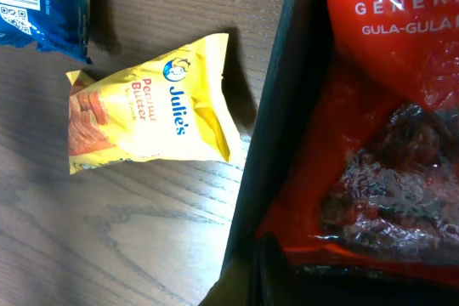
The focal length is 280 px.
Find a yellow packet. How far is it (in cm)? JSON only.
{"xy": [150, 115], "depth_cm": 13.5}
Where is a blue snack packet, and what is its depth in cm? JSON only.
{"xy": [45, 21], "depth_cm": 12.9}
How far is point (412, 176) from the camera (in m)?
0.121
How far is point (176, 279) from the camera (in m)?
0.194
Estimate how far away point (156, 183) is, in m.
0.179
